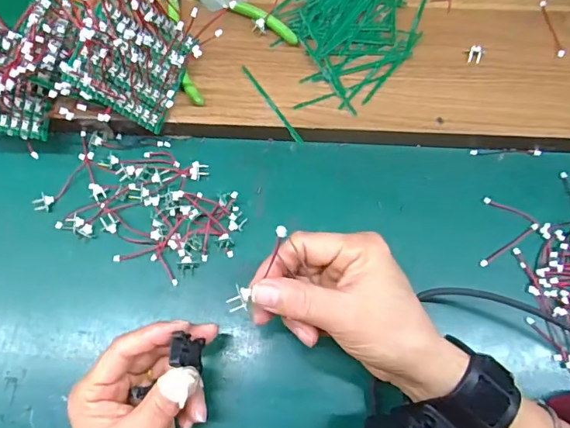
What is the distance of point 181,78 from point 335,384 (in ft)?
0.874

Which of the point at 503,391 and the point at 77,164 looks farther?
the point at 77,164

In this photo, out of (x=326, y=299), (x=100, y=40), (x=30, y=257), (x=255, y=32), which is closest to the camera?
(x=326, y=299)

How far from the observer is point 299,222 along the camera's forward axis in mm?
388

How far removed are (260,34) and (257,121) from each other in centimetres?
8.4

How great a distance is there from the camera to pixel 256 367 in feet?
1.171

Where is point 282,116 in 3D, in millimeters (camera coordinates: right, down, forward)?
(-2, -80, 385)

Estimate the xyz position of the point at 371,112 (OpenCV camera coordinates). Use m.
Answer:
(0.070, -0.084, 0.391)

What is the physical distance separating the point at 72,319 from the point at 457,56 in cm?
38.1

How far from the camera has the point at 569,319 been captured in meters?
0.373

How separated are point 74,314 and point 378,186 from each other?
10.25 inches

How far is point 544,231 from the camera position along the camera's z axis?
0.392 metres

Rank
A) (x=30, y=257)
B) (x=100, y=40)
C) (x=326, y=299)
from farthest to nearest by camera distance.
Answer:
(x=30, y=257) > (x=100, y=40) > (x=326, y=299)

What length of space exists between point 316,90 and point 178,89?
0.374 feet

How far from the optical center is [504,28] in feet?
1.378

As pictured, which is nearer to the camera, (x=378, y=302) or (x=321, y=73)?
(x=378, y=302)

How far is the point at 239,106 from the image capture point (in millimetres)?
384

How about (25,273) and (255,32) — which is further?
(255,32)

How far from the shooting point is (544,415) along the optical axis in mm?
303

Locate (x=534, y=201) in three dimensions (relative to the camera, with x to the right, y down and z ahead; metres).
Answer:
(0.204, -0.011, 0.402)

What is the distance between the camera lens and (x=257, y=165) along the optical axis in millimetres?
402

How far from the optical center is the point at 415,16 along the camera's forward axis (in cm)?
42.0

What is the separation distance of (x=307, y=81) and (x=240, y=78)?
5.6 cm
